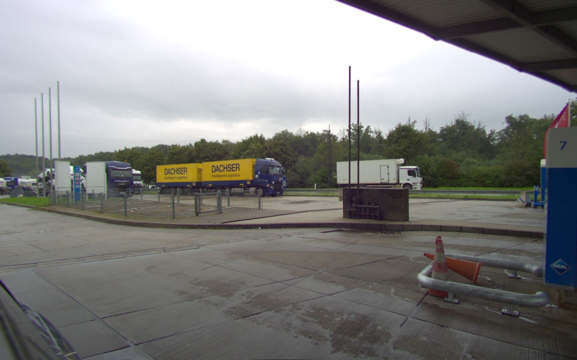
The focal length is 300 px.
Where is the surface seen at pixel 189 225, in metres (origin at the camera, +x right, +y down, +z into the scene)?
(-3.13, 1.49, 9.91)

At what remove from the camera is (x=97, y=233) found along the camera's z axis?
9278 millimetres

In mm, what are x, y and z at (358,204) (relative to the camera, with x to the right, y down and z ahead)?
(2572, 851, 10343)

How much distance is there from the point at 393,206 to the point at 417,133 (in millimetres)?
36842

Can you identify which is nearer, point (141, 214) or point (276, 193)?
point (141, 214)

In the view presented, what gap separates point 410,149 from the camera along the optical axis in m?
41.5

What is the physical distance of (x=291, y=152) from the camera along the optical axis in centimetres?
5742

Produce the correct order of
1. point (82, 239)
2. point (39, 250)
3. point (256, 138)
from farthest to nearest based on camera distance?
point (256, 138)
point (82, 239)
point (39, 250)

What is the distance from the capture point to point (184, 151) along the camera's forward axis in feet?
214

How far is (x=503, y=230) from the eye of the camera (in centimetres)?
788

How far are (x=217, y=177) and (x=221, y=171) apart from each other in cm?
81

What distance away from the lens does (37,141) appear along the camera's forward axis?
3008 centimetres

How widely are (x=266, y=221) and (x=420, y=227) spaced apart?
4.87m

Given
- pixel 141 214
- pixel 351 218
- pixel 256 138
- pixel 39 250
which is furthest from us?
pixel 256 138

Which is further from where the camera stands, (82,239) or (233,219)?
(233,219)

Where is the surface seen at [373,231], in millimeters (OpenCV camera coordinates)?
(2757, 1577, 9191)

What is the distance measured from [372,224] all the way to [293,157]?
4636 cm

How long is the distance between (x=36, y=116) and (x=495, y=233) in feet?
126

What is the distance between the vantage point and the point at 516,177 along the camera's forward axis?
115 ft

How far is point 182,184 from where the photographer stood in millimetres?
37659

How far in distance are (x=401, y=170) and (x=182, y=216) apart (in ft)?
96.9

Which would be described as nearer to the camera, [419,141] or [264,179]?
[264,179]

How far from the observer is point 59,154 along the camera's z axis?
25221 millimetres
